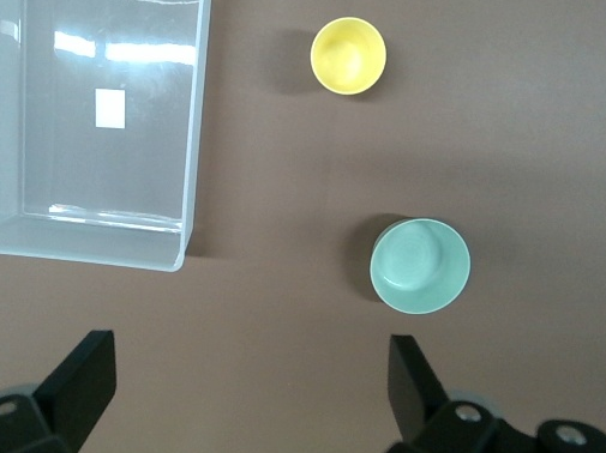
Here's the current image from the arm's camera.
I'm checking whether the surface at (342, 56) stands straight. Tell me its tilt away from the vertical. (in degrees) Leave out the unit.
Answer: 78
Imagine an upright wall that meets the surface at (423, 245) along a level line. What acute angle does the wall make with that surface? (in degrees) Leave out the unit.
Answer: 87
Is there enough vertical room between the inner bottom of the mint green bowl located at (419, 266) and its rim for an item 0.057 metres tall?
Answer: No
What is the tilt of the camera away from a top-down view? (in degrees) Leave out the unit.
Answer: 15
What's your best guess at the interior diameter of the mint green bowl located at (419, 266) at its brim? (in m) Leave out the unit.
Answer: 0.107
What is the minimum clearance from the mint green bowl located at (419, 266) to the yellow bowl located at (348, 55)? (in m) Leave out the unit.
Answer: 0.172
